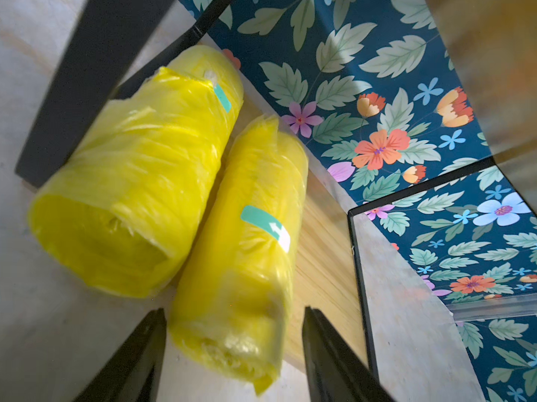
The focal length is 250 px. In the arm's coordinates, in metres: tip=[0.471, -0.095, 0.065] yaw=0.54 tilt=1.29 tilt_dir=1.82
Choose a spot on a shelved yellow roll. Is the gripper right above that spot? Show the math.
Shelved yellow roll: at (117, 210)
Where the gripper would land: (239, 321)
Offset right in the picture: about -0.058 m
Offset up in the picture: about 0.015 m
Picture right, in the arm's axes = (cos(yaw), sin(yaw)) = (cos(0.54), sin(0.54)) = (0.858, 0.514)
Picture up, in the arm's axes = (-sin(yaw), cos(yaw)) = (-0.514, 0.858)
Move = offset right * picture right + offset up * picture up = -0.058 * (0.858, 0.514) + 0.015 * (-0.514, 0.858) = (-0.057, -0.017) m
Target = tip + move = (0.471, -0.095) + (-0.057, -0.017) = (0.414, -0.112) m
Length of the move = sqrt((-0.057)^2 + (-0.017)^2) = 0.059 m
Lined up (within 0.02 m)? 0.059 >= 0.02, so no
